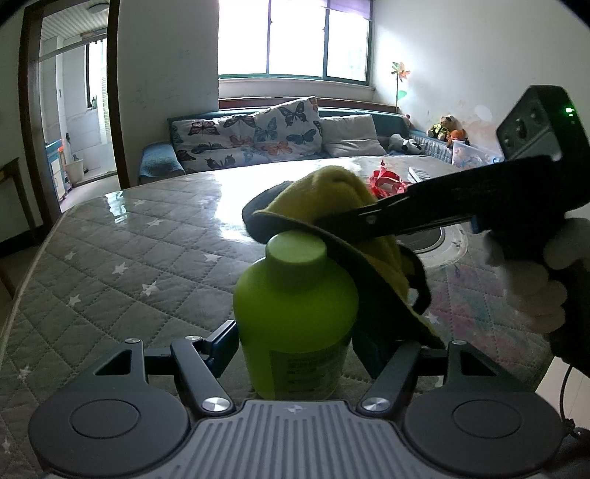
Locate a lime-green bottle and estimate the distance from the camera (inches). 295,316, 4.5 inches
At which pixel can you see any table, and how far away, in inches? 129,258, 12.5 inches
